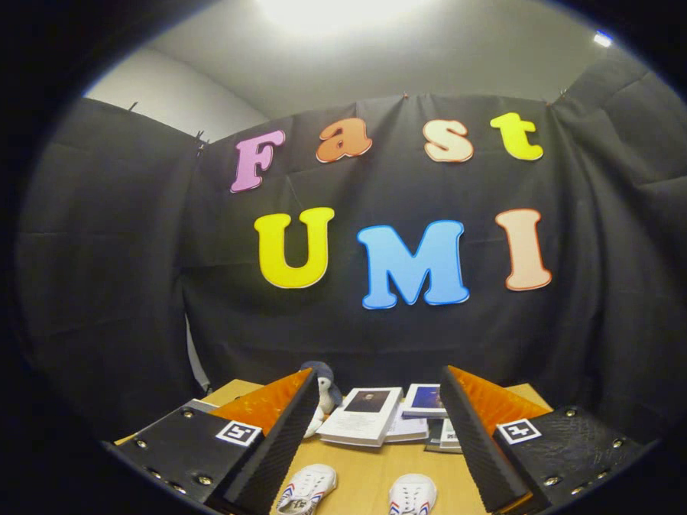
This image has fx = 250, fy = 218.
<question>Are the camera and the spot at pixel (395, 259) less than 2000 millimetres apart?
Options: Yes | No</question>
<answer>Yes</answer>
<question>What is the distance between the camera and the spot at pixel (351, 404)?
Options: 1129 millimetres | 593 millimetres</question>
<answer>593 millimetres</answer>
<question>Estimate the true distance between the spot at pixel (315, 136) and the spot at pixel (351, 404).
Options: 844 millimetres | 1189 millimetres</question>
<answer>1189 millimetres</answer>
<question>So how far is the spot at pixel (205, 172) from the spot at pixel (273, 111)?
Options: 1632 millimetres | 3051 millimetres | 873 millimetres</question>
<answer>1632 millimetres</answer>
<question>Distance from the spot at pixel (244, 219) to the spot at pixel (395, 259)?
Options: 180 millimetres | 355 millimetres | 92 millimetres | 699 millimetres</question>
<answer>699 millimetres</answer>
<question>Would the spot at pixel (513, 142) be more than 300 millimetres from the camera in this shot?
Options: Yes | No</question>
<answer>Yes</answer>
